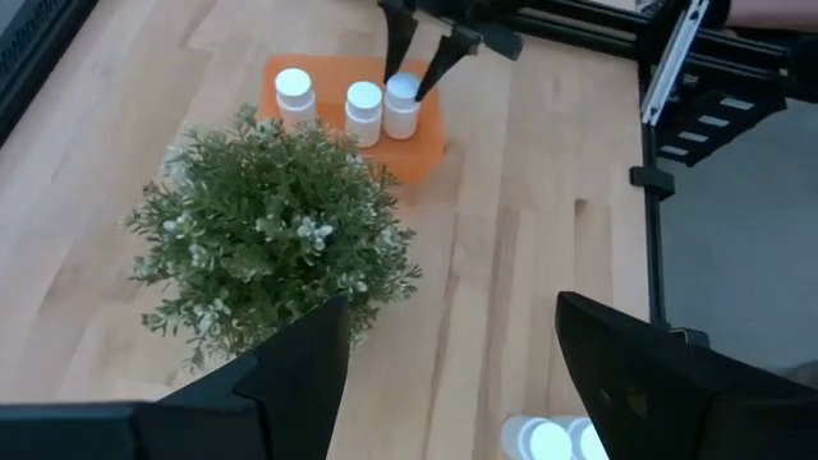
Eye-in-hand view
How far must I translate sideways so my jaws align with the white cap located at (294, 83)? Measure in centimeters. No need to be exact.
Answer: left 13 centimeters
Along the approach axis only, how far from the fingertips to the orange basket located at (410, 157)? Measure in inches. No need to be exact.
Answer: about 14 inches
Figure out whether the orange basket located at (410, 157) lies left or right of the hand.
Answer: left
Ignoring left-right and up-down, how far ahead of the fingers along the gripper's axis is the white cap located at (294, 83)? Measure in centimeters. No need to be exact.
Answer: about 35 centimeters
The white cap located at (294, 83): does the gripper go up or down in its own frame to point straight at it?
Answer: up
